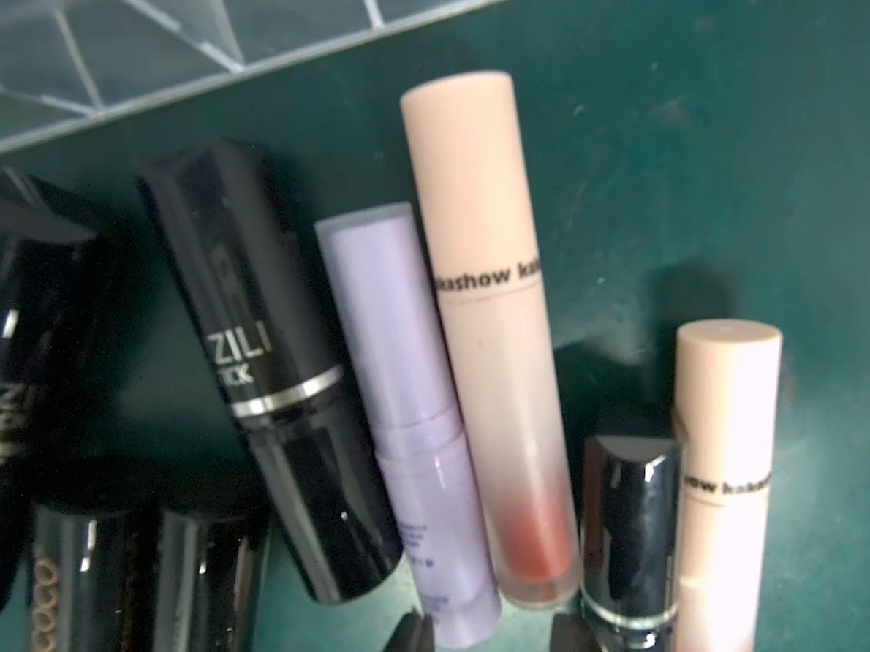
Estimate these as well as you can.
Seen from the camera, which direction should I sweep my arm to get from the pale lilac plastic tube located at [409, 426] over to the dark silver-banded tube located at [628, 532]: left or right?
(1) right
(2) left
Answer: 1
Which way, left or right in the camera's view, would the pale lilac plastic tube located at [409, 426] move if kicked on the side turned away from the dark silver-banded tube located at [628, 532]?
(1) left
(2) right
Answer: 2
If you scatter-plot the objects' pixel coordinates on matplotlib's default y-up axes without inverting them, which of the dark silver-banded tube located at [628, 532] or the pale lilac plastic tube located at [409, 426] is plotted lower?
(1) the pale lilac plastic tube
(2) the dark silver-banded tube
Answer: 1
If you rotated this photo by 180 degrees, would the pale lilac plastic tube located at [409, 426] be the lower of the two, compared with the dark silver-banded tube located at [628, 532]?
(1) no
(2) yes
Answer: 2
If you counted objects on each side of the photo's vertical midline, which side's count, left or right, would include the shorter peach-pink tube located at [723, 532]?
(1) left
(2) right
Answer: 2
